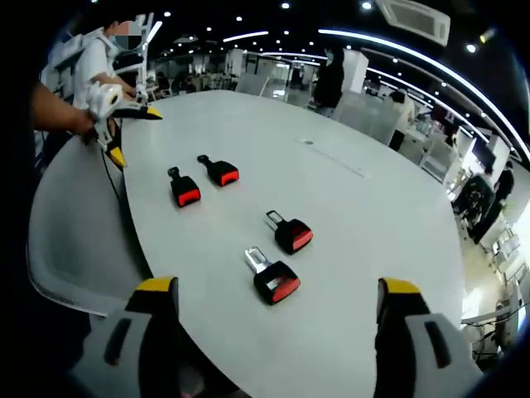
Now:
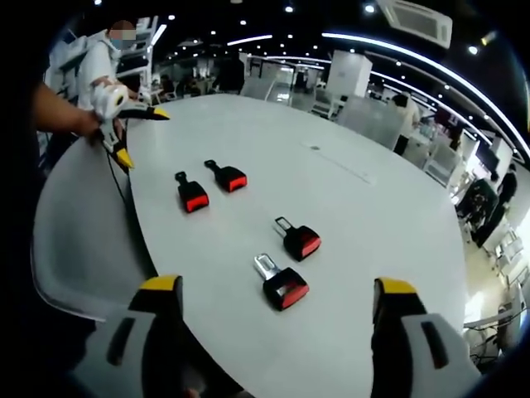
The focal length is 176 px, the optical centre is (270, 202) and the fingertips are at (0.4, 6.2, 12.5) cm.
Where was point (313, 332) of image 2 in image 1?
[305, 326]
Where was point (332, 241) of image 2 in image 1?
[325, 235]
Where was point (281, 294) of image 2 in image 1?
[271, 288]
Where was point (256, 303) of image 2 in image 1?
[247, 297]
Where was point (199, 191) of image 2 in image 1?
[192, 185]
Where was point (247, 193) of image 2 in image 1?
[239, 187]
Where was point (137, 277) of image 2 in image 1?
[130, 273]
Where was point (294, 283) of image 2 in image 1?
[285, 276]
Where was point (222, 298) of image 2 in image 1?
[213, 292]
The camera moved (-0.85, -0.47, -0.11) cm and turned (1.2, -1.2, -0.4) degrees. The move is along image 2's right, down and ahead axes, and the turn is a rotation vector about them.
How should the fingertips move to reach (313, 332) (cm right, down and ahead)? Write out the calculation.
In image 1: (305, 326)
Lens distortion: too large to triangulate
Estimated depth: about 18.0 cm
Right of the camera: about 5.6 cm
Down from the camera: about 17.0 cm
Offset = (right, down, depth) - fingertips = (5.6, 17.0, 18.0) - (0.4, 6.2, 12.5) = (5.2, 10.8, 5.5) cm
Between the fingers? no
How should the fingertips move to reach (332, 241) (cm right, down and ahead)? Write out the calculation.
In image 1: (325, 235)
Lens distortion: small
Corrected for the turn = (325, 235) rotated by (-1.2, 1.2, 0.4) degrees = (329, 239)
Disparity in x = 329 - 332 = -3 px, too small to triangulate
Estimated depth: about 30.1 cm
Right of the camera: about 11.2 cm
Down from the camera: about 7.1 cm
Offset = (right, down, depth) - fingertips = (11.2, 7.1, 30.1) - (0.4, 6.2, 12.5) = (10.8, 0.9, 17.6) cm
Between the fingers? no
